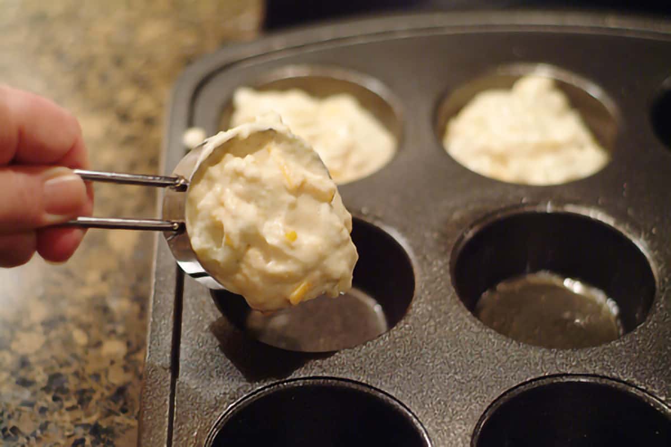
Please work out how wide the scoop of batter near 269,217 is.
5.4cm.

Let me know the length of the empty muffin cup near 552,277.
7.2cm.

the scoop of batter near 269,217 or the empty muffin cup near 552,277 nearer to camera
The scoop of batter.

